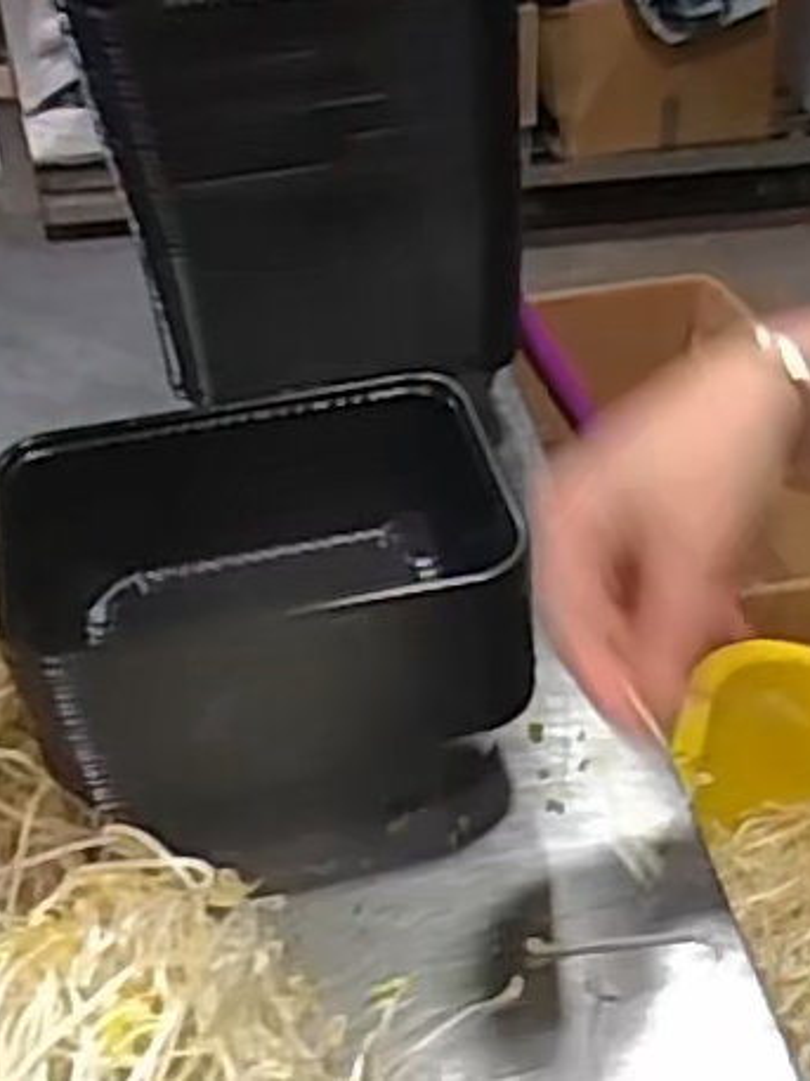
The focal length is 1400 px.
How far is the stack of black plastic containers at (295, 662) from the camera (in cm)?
54.4
